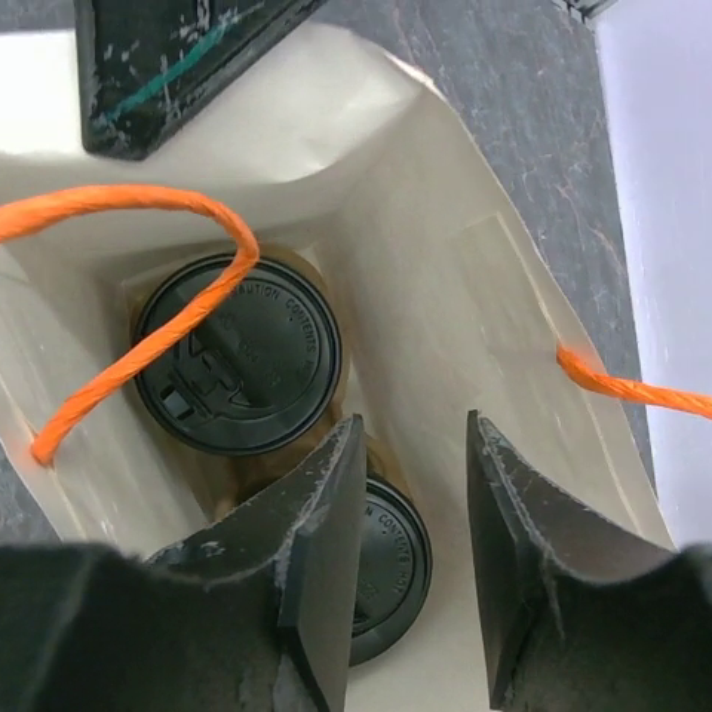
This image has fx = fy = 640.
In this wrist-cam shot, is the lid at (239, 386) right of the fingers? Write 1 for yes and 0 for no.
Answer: 0
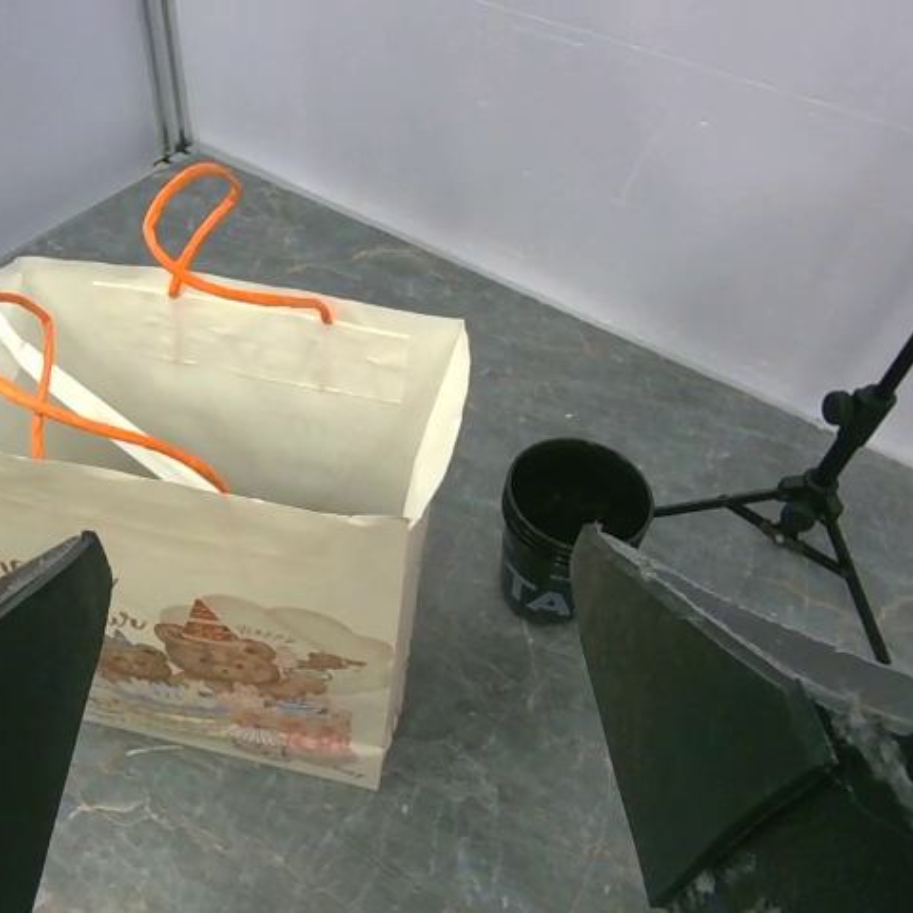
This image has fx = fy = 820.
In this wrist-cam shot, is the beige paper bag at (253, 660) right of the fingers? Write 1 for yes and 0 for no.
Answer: 0
